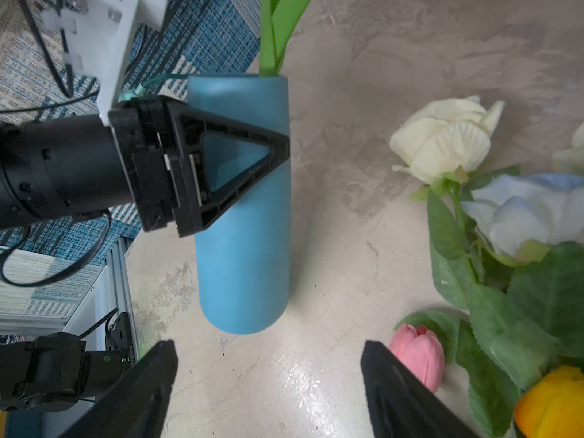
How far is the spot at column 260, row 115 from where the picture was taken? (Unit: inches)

6.3

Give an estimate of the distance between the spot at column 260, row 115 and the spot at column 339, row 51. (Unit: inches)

11.8

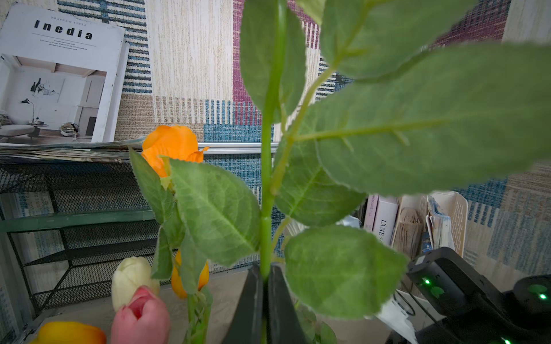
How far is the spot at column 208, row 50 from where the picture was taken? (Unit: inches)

19.4

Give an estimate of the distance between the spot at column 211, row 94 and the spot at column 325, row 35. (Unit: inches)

19.9

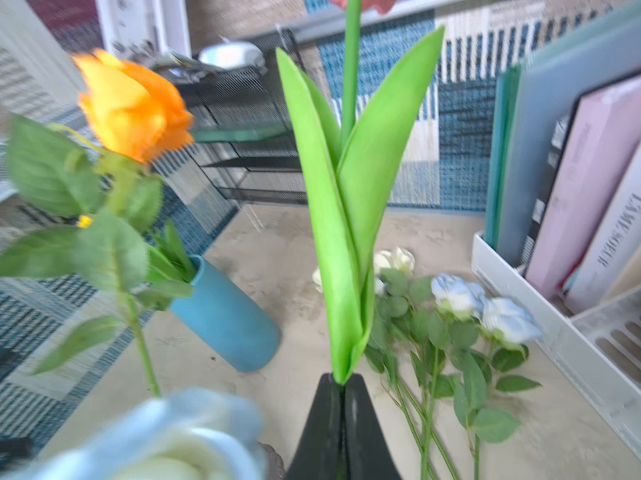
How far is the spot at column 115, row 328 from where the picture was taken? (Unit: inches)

8.8

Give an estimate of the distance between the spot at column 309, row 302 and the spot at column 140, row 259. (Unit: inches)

15.3

